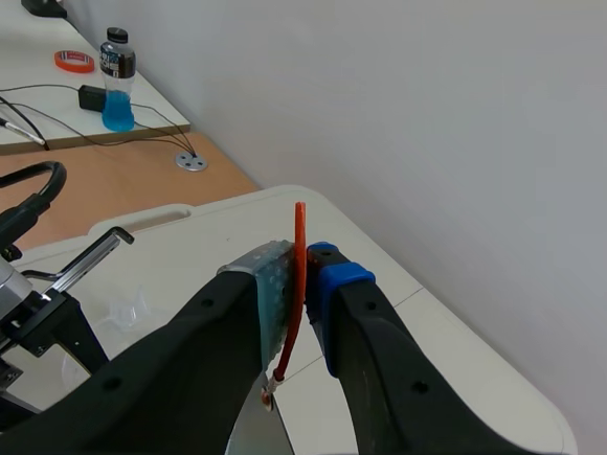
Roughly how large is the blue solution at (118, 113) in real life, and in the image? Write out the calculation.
Real size ≈ 9.4 cm
Edges: (118, 91), (118, 131)
Apparent size = 131 - 91 = 40 px
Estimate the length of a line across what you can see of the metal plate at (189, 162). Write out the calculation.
Real size ≈ 7.6 cm
Edges: (175, 157), (206, 166)
Apparent size = √((206 - 175)² + (166 - 157)²) = 32 px
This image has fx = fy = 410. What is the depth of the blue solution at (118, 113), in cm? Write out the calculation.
Depth = focal length × real size / apparent size = 410 × 9.4 / 40 = 96.3 cm
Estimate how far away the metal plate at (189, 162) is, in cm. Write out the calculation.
Depth = focal length × real size / apparent size = 410 × 7.6 / 32 = 97.4 cm
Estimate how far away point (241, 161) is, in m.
1.019
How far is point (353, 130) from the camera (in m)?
0.765
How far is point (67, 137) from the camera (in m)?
0.879
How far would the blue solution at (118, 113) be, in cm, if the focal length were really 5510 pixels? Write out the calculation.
Depth = focal length × real size / apparent size = 5510 × 9.4 / 40 = 1294.8 cm
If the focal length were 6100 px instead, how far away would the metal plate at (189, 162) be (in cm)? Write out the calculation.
Depth = focal length × real size / apparent size = 6100 × 7.6 / 32 = 1448.8 cm
